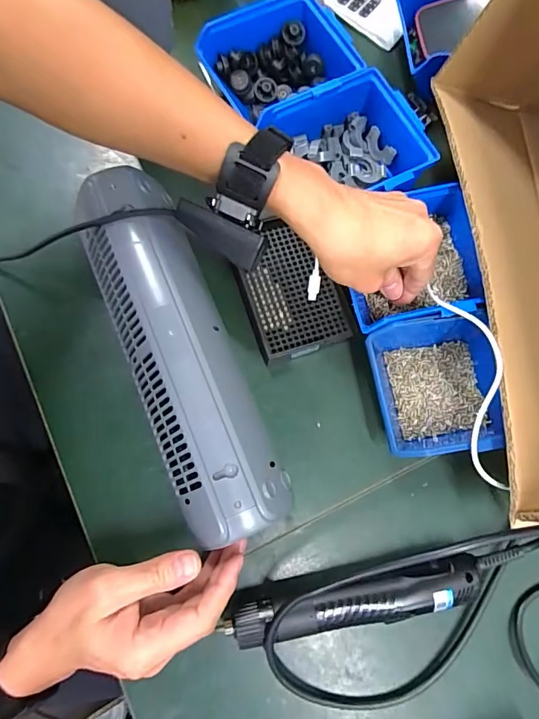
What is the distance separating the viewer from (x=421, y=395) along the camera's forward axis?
1.326ft

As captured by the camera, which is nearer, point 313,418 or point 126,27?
point 126,27

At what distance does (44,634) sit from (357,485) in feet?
0.856

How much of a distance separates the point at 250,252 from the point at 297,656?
1.070 ft

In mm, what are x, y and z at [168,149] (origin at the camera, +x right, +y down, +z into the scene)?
(-68, -141, 296)

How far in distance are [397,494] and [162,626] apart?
22.0 centimetres

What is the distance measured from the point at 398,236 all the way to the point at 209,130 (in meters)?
0.148

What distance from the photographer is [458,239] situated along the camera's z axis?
42.9 centimetres

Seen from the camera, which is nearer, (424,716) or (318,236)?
(318,236)

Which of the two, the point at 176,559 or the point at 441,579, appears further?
the point at 441,579

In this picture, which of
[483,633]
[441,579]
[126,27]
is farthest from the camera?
[483,633]

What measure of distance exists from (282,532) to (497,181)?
37.9 cm

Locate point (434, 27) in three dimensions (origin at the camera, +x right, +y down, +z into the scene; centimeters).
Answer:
(18.7, -37.6, 49.4)

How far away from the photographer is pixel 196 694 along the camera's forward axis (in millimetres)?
350

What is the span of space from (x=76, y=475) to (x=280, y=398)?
0.624ft

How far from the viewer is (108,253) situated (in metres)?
0.353

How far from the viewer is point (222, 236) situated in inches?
12.80

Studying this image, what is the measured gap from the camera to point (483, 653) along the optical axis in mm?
374

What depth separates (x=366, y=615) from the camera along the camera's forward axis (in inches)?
13.43

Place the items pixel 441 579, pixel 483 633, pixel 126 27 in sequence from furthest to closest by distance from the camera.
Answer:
pixel 483 633
pixel 441 579
pixel 126 27

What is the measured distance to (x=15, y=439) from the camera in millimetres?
516

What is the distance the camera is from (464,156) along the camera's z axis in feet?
1.301

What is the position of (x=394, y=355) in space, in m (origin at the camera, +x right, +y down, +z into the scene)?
(0.119, -0.004, 0.415)
